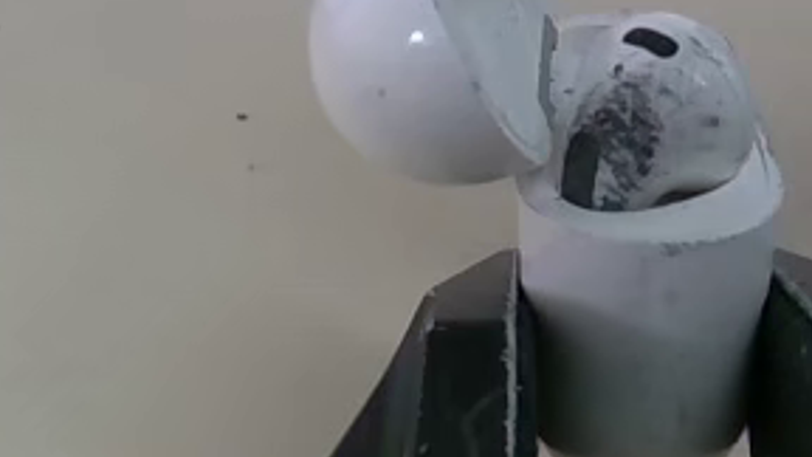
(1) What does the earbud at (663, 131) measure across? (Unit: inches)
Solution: Probably around 0.5 inches.
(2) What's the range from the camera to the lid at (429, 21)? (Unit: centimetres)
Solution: Around 7.1 centimetres.
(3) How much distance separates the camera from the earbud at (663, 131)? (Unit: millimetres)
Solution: Around 79 millimetres.
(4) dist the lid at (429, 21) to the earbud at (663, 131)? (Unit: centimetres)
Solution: I get 1.9 centimetres.
